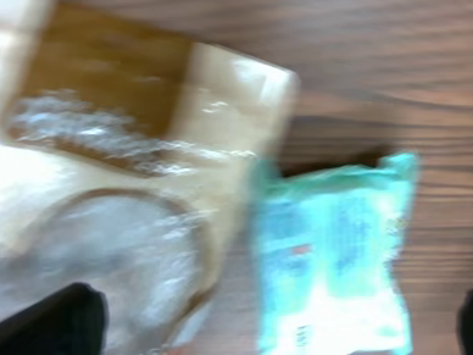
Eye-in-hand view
gripper lateral delta to the teal packet: 2.5 cm to the right
forward reach from the fingertips to the teal packet: 7.1 cm
